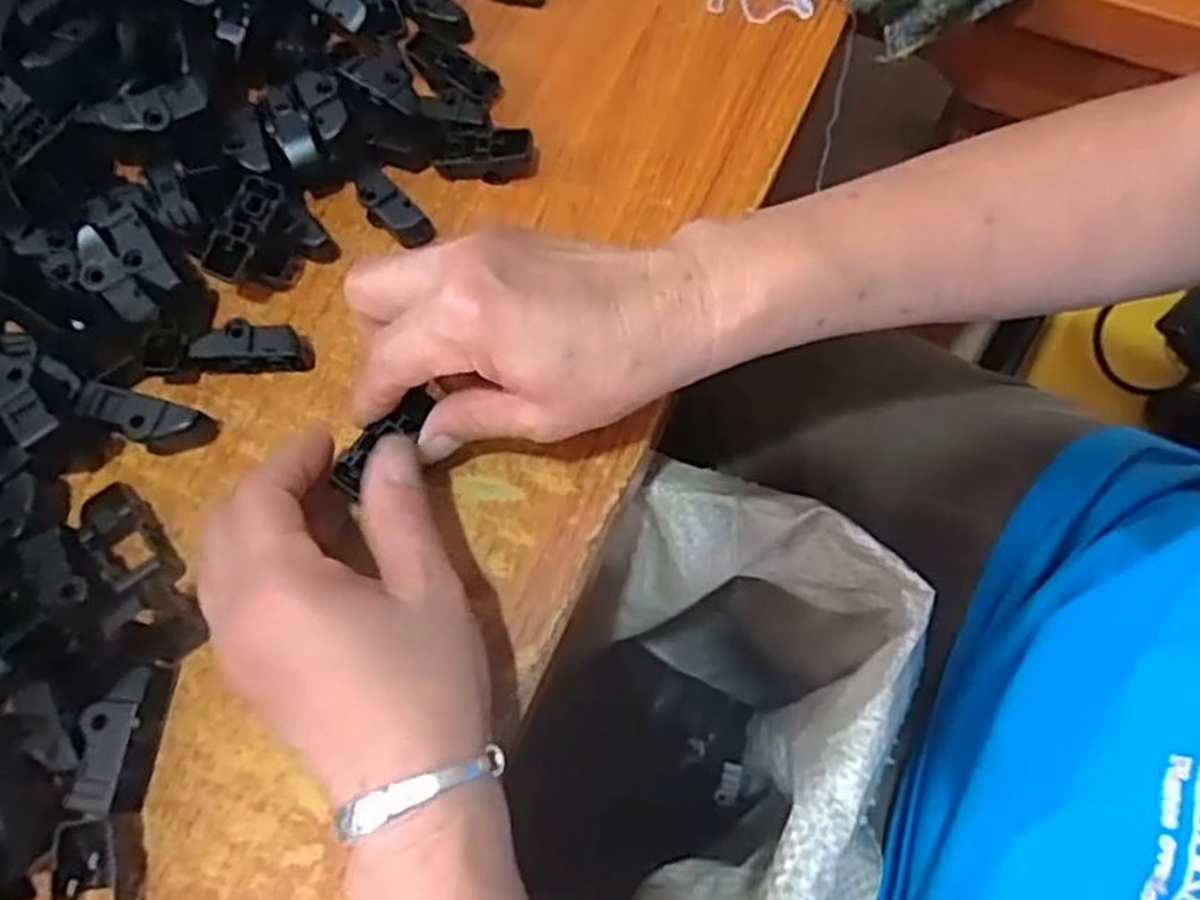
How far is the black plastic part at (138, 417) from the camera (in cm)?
35.8
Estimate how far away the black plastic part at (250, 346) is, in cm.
37.1
